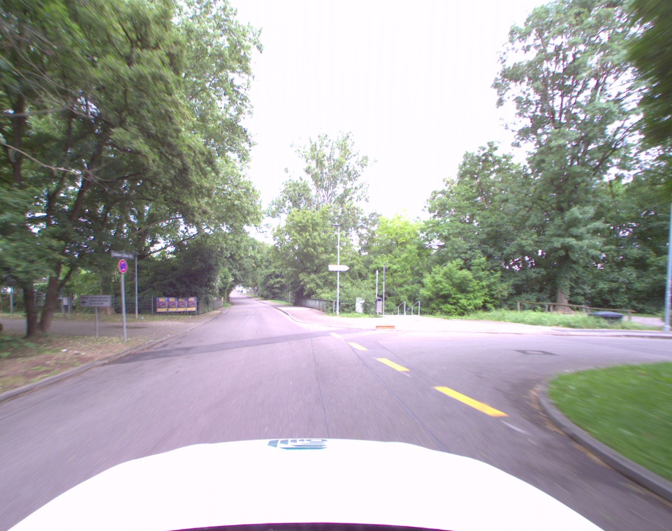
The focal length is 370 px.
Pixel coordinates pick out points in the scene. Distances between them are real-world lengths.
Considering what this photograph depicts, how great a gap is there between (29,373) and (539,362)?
11.0 meters

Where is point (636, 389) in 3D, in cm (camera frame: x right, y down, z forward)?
(420, 176, 560)

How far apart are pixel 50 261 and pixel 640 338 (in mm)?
19737

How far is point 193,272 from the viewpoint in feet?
95.9

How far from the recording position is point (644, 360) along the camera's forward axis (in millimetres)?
9152

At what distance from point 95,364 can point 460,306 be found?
24.6 meters

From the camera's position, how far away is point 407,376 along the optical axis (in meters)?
6.96

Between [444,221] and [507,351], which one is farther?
[444,221]

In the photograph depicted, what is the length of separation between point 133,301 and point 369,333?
1854 centimetres

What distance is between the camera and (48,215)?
10210 mm

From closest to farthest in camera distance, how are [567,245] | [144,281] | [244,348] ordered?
[244,348] < [144,281] < [567,245]

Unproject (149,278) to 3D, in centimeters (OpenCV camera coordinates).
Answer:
(-1396, 98, 2568)

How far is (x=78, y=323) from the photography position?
1782 centimetres

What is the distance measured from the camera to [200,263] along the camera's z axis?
25190 millimetres

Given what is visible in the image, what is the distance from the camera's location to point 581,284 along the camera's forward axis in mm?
30389

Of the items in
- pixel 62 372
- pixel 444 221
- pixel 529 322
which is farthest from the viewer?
pixel 444 221

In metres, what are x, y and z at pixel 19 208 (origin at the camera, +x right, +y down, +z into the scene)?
(-6.95, -1.25, 7.36)

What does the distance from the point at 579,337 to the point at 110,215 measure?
17.6 metres

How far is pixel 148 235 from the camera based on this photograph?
29.8 metres

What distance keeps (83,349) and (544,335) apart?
1559 cm

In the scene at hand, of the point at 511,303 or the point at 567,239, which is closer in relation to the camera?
the point at 567,239

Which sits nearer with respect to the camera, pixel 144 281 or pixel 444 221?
pixel 144 281

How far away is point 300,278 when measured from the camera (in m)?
41.7
